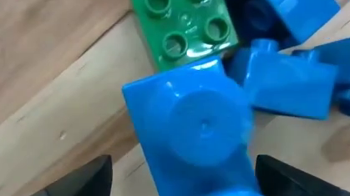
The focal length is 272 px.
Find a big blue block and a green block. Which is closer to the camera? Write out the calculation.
Big blue block: at (198, 157), depth ≈ 6.6 cm
Green block: at (183, 14), depth ≈ 8.9 cm
Depths: 6.6 < 8.9
Closer: big blue block
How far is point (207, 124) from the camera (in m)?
0.065
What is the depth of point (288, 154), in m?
0.123
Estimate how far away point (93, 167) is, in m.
0.091
